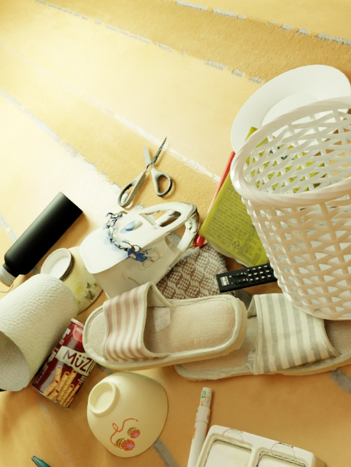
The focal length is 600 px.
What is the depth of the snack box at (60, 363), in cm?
93.0
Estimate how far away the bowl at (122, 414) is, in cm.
82.5
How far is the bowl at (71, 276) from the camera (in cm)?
106.5
